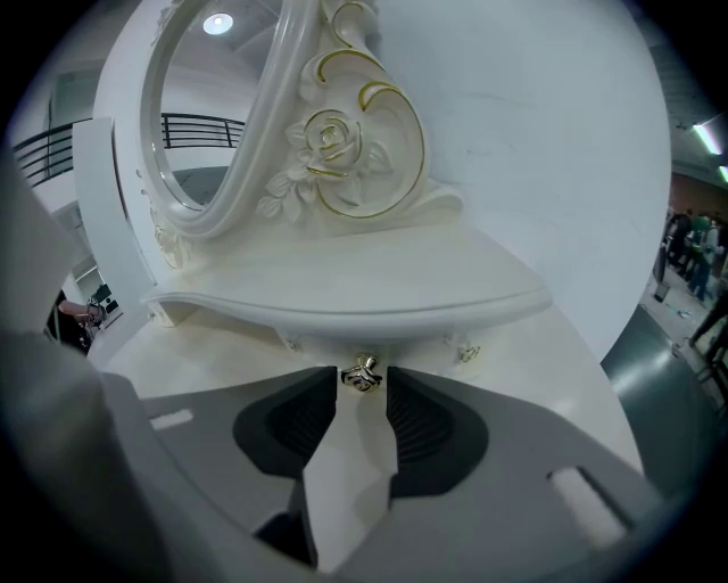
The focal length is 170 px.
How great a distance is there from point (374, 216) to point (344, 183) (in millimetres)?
46

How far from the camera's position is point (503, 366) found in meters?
0.116

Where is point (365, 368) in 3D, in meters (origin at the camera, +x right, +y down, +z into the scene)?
(0.000, 0.051, 0.104)

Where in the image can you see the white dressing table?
(535,376)

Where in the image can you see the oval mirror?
(193, 103)

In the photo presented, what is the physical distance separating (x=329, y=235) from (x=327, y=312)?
0.127m

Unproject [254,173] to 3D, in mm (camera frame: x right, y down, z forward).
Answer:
(-135, -139, 164)

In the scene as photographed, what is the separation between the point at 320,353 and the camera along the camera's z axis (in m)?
0.122

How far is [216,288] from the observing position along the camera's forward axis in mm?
145

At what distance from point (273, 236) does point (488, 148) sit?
27.1cm

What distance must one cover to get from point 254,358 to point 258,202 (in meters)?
0.198

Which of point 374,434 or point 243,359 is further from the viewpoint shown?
point 243,359

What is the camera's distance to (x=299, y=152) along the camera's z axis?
0.148 m

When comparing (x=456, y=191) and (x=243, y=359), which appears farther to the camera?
(x=243, y=359)

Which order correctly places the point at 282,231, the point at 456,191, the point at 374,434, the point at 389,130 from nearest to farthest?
the point at 374,434
the point at 389,130
the point at 456,191
the point at 282,231

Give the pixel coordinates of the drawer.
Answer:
(400, 345)

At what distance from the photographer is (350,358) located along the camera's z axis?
0.114 metres

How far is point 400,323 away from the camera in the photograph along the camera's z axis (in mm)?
87

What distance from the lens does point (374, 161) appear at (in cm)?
13.8

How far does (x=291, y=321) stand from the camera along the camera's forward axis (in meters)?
0.097
